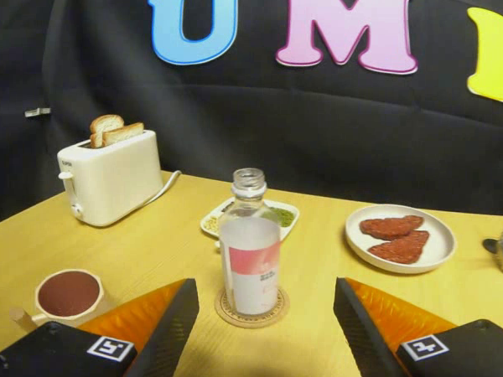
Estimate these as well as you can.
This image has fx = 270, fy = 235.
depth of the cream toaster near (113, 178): 46.7 cm.
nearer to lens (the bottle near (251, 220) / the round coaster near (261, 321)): The bottle.
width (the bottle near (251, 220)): 5.3 cm.
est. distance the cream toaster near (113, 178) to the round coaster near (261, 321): 39.6 cm.
